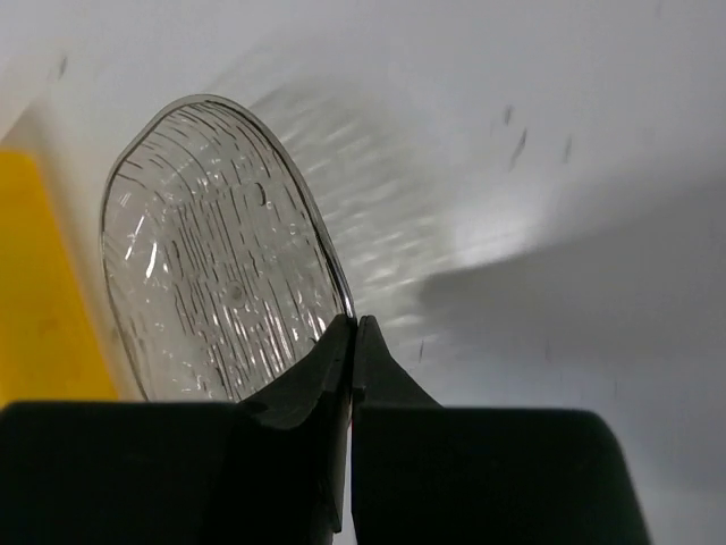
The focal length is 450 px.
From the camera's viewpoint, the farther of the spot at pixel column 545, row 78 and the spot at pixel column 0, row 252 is the spot at pixel column 0, row 252.
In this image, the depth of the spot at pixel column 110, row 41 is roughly 9.4 inches.
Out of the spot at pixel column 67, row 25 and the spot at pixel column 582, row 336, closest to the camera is the spot at pixel column 582, row 336.
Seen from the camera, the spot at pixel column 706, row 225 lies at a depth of 4.7 inches.
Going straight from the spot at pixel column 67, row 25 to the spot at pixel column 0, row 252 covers 5.5 inches.
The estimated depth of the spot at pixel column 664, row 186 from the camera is 4.9 inches.
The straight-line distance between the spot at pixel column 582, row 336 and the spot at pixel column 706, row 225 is 1.8 inches.
